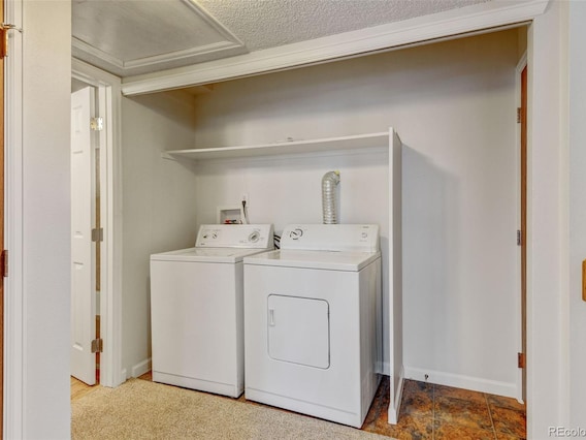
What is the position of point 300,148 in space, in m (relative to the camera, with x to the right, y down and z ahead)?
(0.06, -0.53, 2.69)

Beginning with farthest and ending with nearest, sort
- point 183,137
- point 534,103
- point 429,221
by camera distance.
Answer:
point 183,137 → point 429,221 → point 534,103

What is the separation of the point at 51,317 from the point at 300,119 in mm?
2242

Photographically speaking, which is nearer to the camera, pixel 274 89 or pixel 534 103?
pixel 534 103

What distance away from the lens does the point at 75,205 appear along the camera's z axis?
2612mm

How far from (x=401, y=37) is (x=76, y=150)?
231 centimetres

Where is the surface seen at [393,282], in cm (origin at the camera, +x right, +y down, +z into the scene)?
(57, 35, 206)

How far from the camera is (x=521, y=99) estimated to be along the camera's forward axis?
2278mm

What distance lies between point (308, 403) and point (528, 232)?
1.51 m

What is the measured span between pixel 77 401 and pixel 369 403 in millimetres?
1880

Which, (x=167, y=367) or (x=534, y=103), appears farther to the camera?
(x=167, y=367)

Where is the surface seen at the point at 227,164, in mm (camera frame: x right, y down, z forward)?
(-578, -486, 3181)

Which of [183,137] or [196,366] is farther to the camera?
[183,137]

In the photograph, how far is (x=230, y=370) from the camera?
7.81ft

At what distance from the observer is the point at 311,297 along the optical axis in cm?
214

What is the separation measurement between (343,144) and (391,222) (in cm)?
78

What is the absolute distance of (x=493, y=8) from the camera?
173 centimetres

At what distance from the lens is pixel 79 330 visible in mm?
2605

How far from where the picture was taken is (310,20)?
74.9 inches

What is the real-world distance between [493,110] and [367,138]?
86cm

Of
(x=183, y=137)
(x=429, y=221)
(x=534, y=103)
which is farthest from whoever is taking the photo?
(x=183, y=137)

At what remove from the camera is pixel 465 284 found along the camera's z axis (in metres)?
2.52

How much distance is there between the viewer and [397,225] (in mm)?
2344
